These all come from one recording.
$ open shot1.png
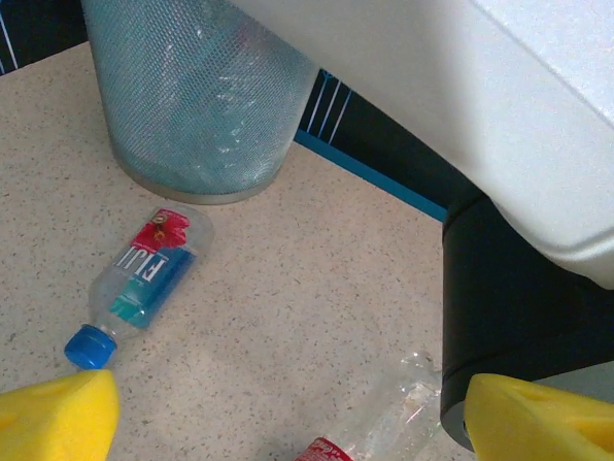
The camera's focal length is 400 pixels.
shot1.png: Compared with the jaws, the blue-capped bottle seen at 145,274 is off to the left.
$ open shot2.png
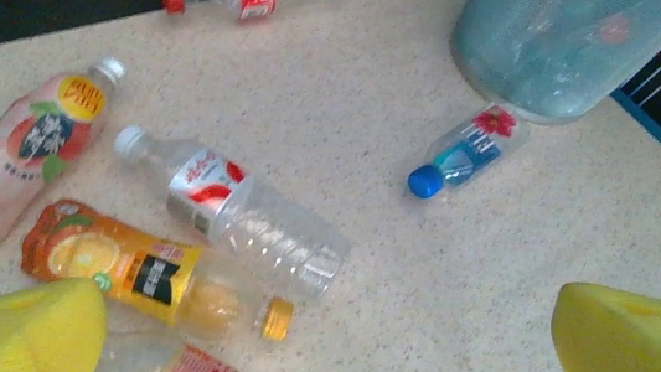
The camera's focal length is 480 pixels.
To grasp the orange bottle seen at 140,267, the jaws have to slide left.
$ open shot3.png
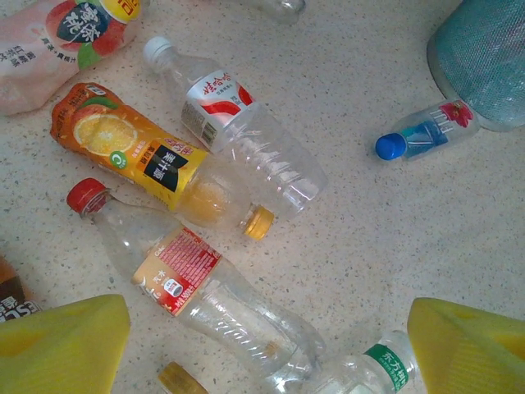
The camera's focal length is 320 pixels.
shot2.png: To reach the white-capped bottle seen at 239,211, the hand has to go left.
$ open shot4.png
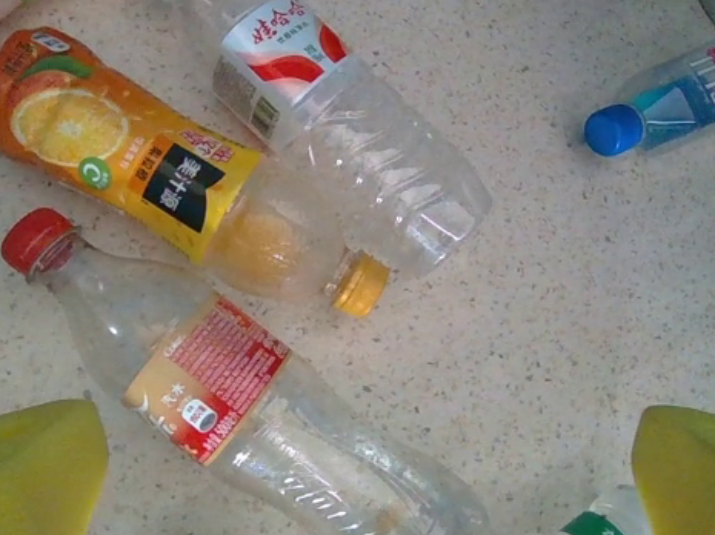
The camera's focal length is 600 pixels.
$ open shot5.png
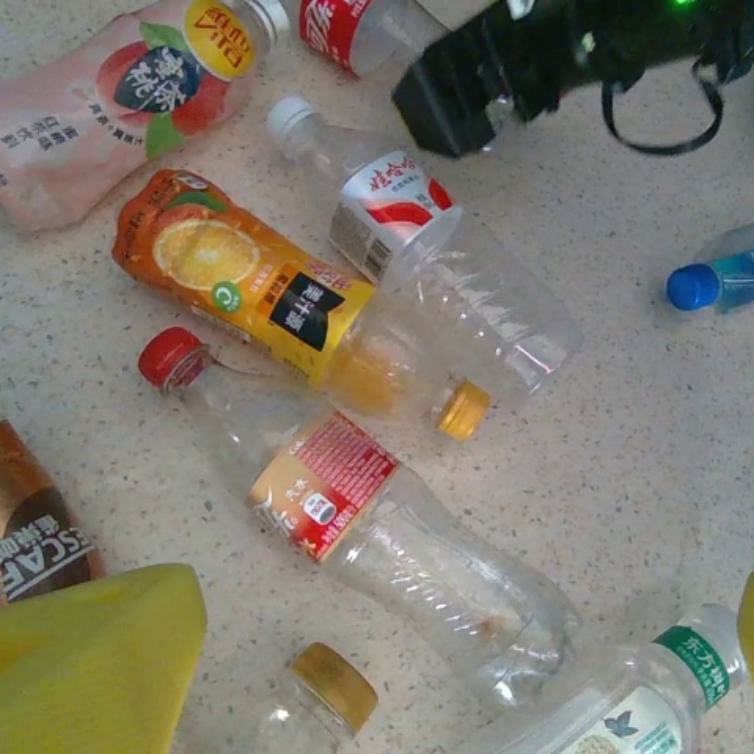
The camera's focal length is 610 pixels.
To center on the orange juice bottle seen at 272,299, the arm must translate left.
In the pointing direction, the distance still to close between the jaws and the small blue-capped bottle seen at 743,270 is 13.6 inches.
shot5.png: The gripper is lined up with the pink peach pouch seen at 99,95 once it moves 7.6 inches to the left and 2.4 inches up.
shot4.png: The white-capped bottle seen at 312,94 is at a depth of 11.5 inches.
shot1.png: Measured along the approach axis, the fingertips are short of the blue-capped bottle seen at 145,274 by 8.1 inches.
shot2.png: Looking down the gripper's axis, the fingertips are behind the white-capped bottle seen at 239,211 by 9.9 inches.
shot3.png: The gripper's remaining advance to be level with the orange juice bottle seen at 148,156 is 7.1 inches.
